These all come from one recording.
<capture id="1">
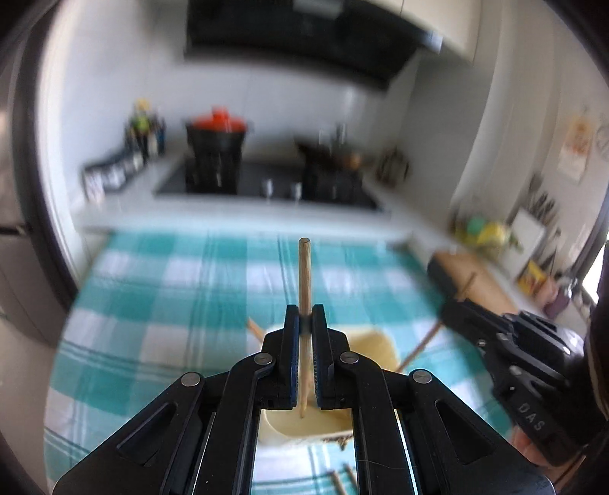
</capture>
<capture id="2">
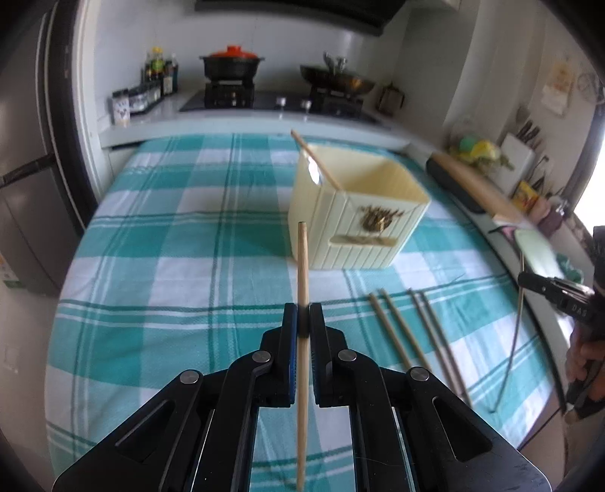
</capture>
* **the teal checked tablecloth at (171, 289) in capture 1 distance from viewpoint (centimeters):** 39.8
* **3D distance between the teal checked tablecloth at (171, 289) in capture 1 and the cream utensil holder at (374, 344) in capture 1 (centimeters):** 36.8
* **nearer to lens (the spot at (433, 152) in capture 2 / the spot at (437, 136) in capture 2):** spot at (433, 152) in capture 2
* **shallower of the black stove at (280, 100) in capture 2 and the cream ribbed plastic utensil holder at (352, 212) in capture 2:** cream ribbed plastic utensil holder
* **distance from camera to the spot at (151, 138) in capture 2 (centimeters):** 51.0
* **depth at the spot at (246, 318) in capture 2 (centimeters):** 25.0
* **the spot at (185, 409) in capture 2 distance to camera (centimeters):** 4.7
